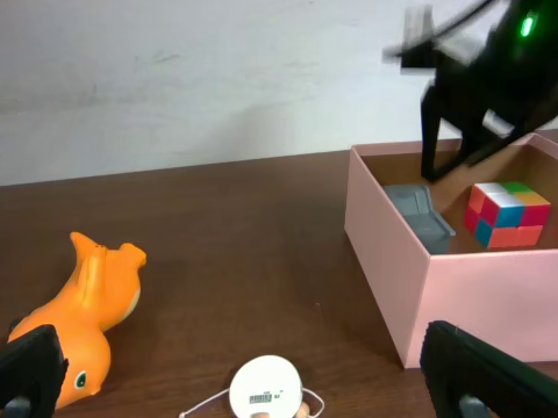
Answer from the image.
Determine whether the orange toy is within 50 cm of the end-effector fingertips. Yes
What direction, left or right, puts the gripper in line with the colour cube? Right
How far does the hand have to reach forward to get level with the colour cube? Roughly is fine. Around 25 cm
